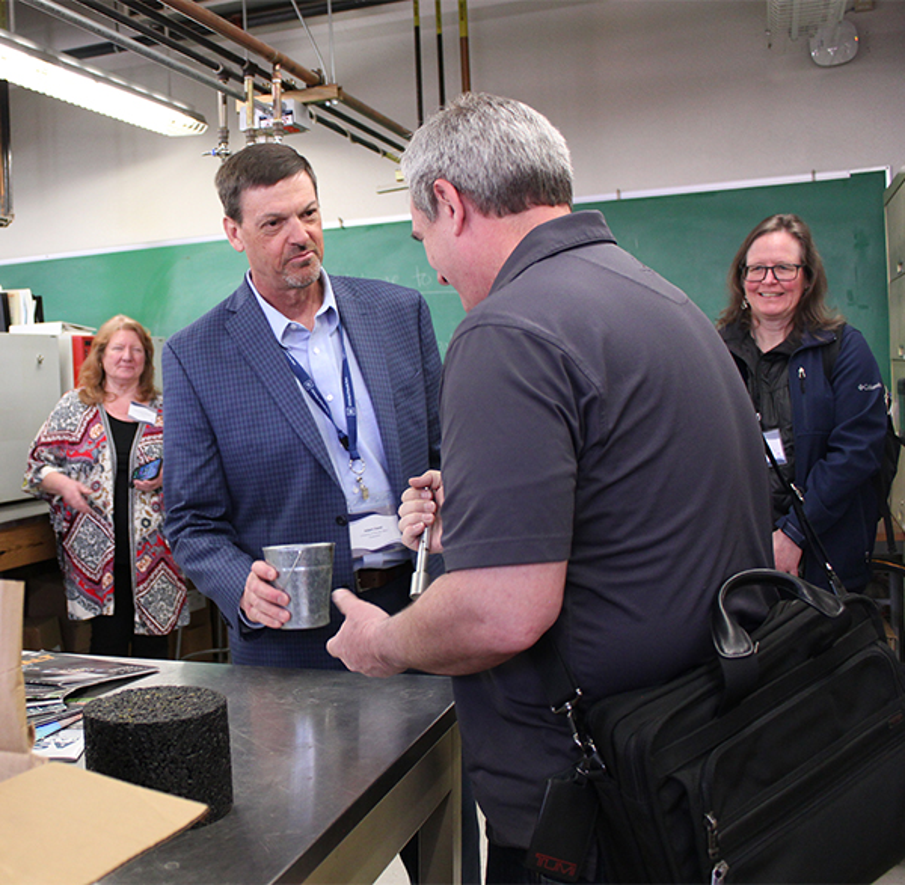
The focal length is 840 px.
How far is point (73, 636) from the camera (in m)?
3.46
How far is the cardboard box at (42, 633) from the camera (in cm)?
335.2
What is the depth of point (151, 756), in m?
0.80
